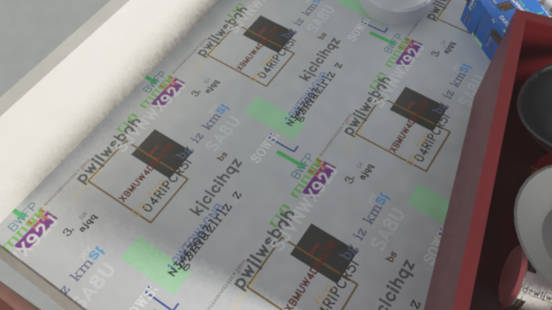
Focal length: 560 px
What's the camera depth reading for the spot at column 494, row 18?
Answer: 775 mm
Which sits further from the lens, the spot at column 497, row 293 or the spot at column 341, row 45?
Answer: the spot at column 341, row 45
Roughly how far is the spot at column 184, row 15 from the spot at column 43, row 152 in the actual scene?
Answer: 279 mm
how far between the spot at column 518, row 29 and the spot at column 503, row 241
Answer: 250 mm
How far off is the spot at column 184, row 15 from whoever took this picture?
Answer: 822 mm
